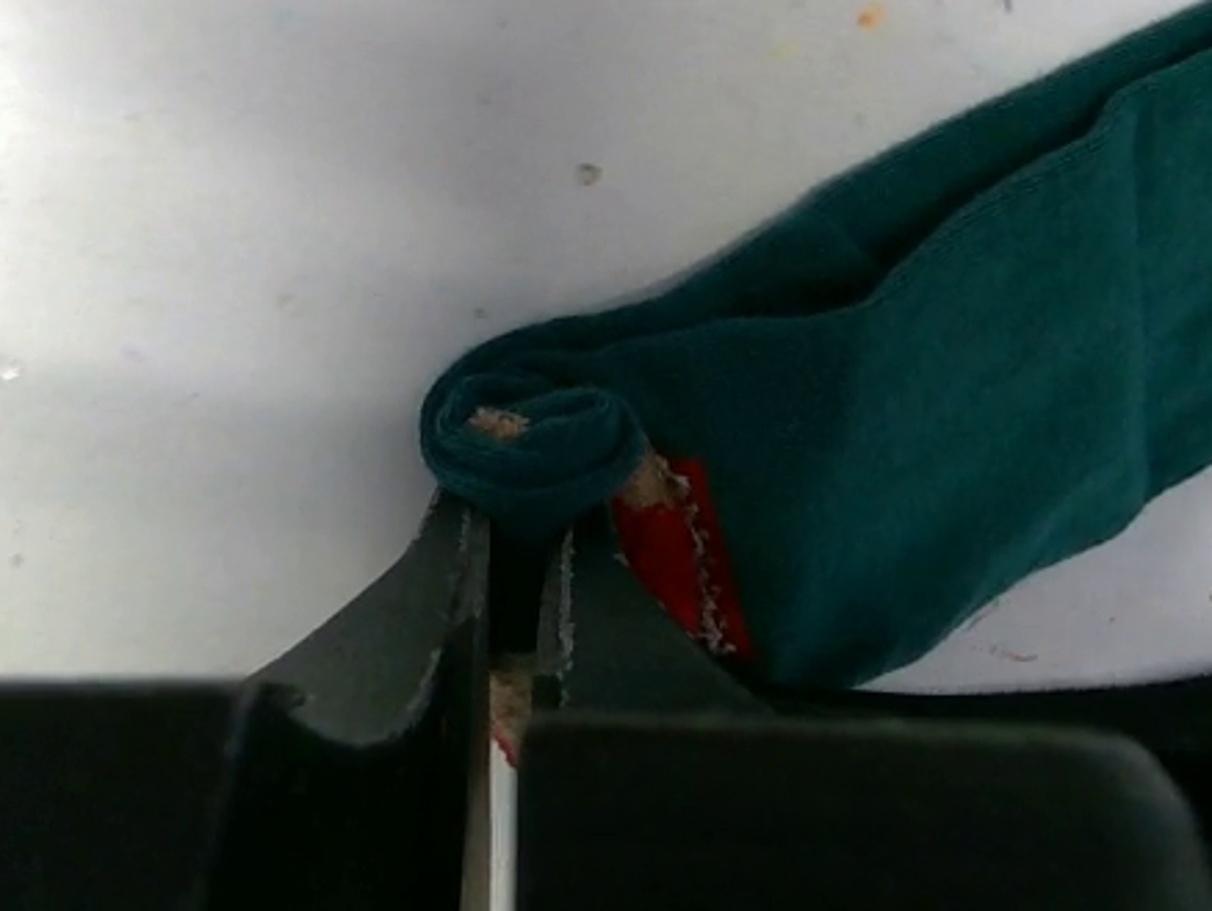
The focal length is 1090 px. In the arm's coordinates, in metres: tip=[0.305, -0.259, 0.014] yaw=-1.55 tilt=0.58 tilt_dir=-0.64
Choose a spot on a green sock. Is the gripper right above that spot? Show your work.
Green sock: pixel (1027, 364)
Where the gripper would land: (516, 468)
Error right in the image ≈ 0.079 m
Error up in the image ≈ 0.010 m
Image right, in the arm's axes = (cos(yaw), sin(yaw)) = (cos(-1.55), sin(-1.55)) = (0.021, -1.000)
Image up, in the arm's axes = (-sin(yaw), cos(yaw)) = (1.000, 0.021)
Move = error right · image right + error up · image up = 0.079 · (0.021, -1.000) + 0.010 · (1.000, 0.021) = (0.012, -0.079) m
Target = tip + move = (0.305, -0.259) + (0.012, -0.079) = (0.317, -0.338) m
Distance to move = √(0.012² + (-0.079)²) = 0.080 m
Lined up (within 0.02 m)? 0.080 ≥ 0.02, so no
